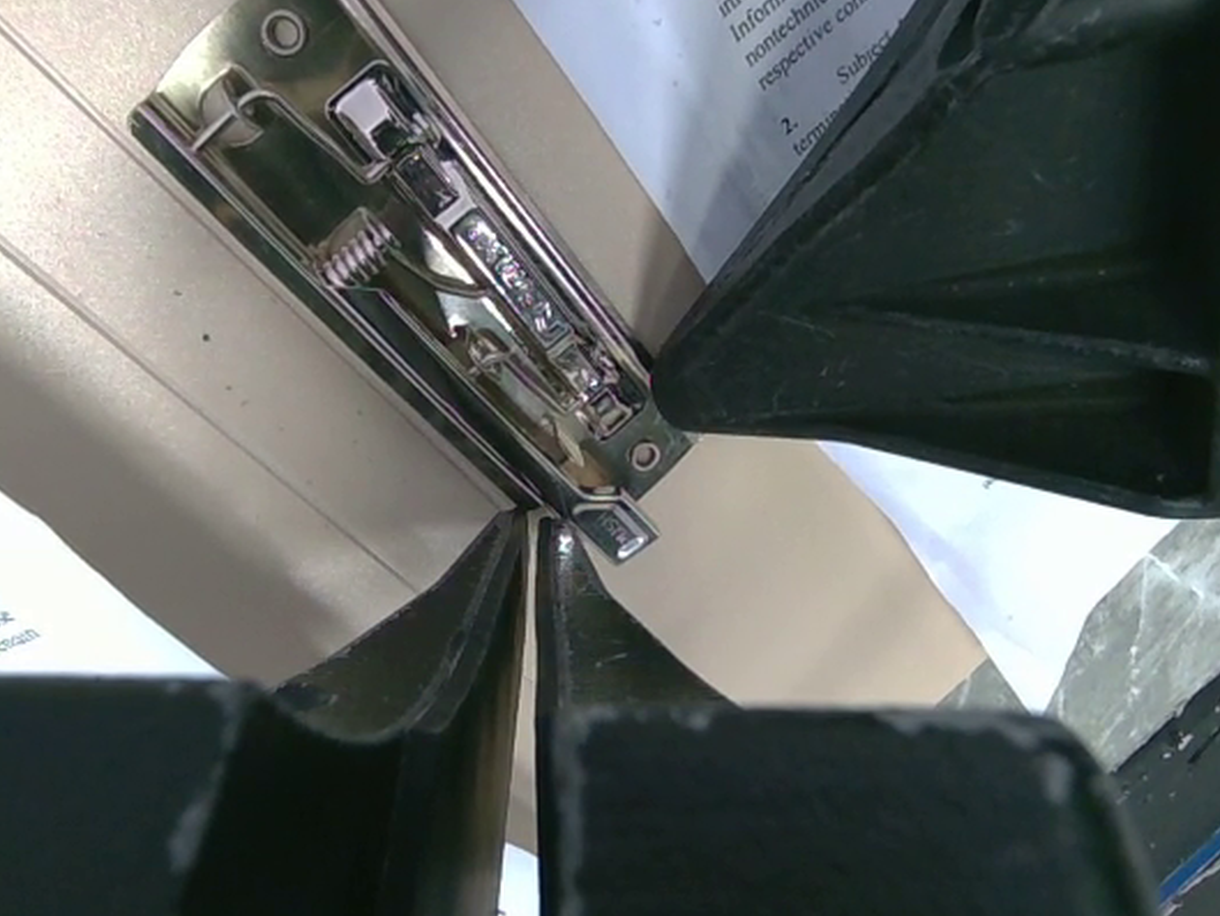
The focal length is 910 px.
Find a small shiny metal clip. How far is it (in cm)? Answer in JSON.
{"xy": [300, 118], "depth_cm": 12.0}
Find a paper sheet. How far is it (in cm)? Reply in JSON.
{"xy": [716, 8], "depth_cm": 13.3}
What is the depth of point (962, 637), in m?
0.210
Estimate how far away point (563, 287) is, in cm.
14.1
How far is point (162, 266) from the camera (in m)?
0.123
